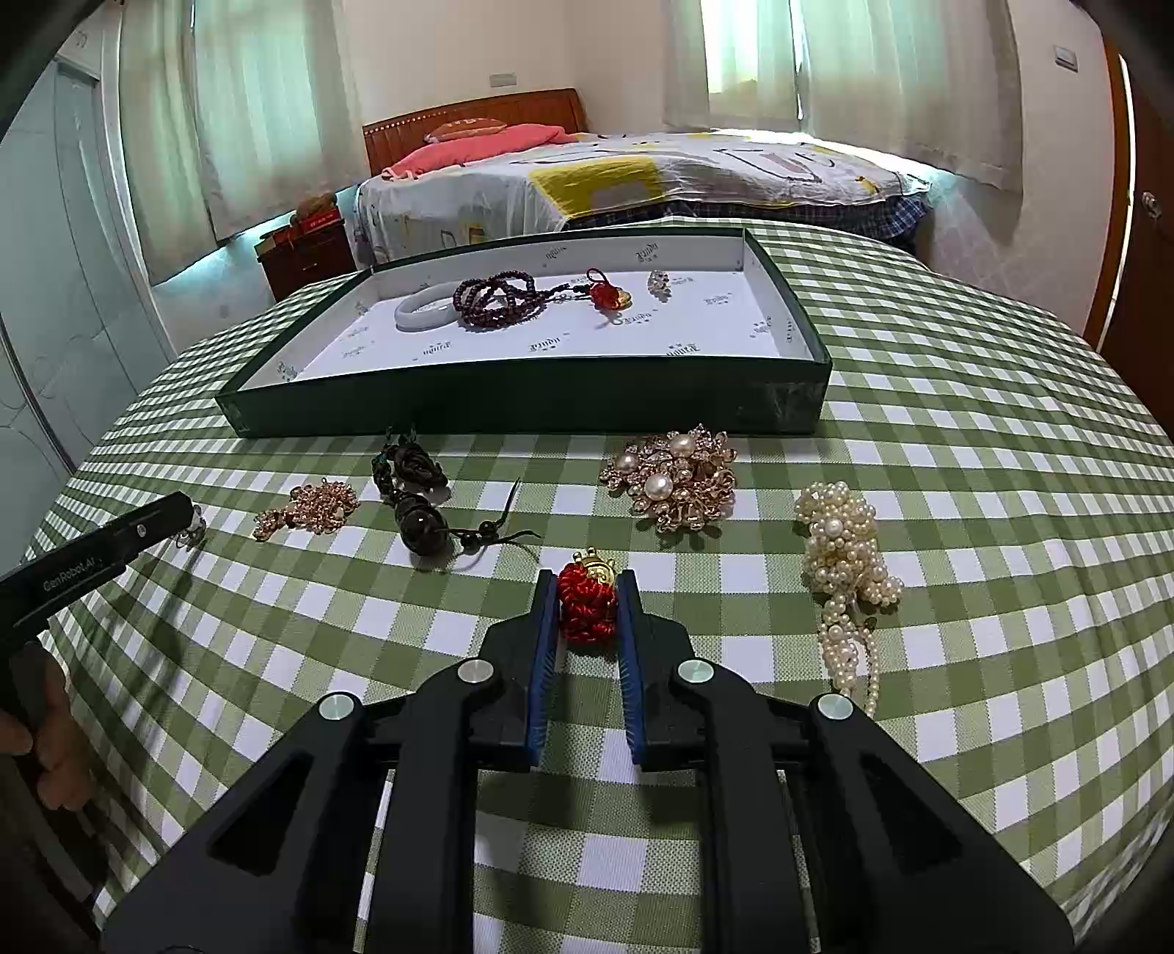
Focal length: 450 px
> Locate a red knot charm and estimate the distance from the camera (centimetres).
605,293, 27.4 cm
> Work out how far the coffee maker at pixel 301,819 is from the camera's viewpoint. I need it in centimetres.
Not in frame
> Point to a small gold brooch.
308,508
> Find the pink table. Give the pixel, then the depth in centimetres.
No pink table in this image
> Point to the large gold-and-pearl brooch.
675,473
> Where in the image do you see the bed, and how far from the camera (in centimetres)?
660,176, 60.2 cm
